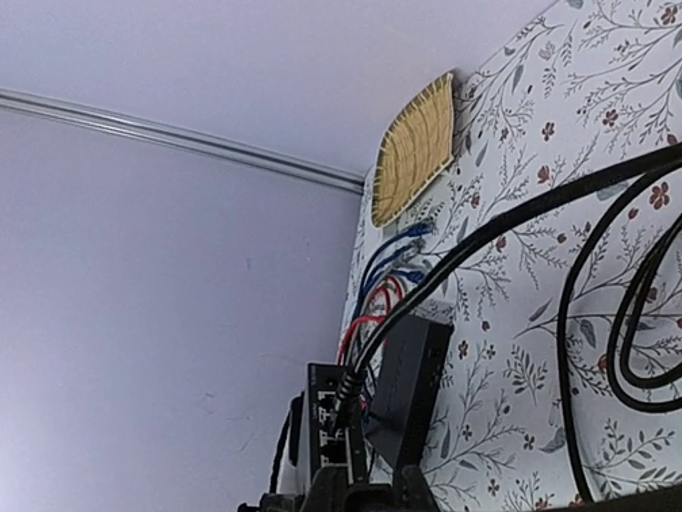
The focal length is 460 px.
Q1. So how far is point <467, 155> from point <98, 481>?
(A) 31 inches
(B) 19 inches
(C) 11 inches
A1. (A)

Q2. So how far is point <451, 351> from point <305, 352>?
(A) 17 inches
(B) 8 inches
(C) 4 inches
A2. (A)

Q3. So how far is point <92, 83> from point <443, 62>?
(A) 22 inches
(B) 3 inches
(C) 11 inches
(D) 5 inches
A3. (A)

